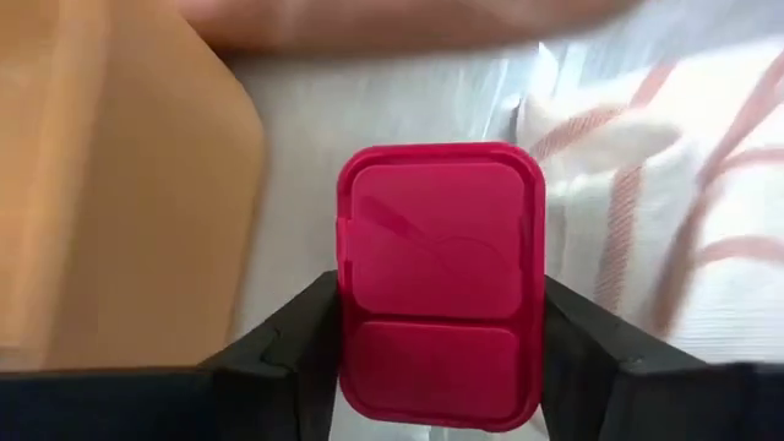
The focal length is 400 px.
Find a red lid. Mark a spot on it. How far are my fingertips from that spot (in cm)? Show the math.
Where the fingertips would meet: pixel (431, 293), depth ≈ 11.0 cm
Red lid: pixel (442, 201), depth ≈ 8.5 cm
Ahead = object depth - fingertip depth = 8.5 - 11.0 = -2.5 cm
Right of the fingertips ≈ 0.0 cm
Down from the fingertips ≈ -2.4 cm
Straight-line distance = sqrt(ahead^2 + right^2 + down^2) = sqrt((-2.5)^2 + 0.0^2 + (-2.4)^2) = 3.5 cm
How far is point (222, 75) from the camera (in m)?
0.14
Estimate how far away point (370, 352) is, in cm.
8.9
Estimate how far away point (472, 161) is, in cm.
8.4
